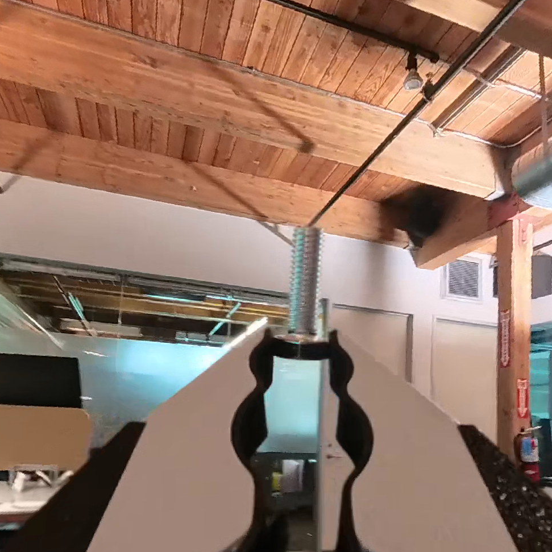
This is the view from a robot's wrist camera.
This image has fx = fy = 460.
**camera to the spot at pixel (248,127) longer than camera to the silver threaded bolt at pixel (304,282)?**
yes

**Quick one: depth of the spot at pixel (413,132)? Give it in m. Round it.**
Around 3.59 meters.

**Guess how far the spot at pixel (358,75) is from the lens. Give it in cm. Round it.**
328 centimeters or so.

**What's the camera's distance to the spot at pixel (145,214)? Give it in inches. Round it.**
That's 166 inches.

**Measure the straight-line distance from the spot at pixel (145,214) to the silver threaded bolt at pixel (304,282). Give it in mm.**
Best guess: 4254 millimeters.

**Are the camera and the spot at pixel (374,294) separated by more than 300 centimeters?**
yes

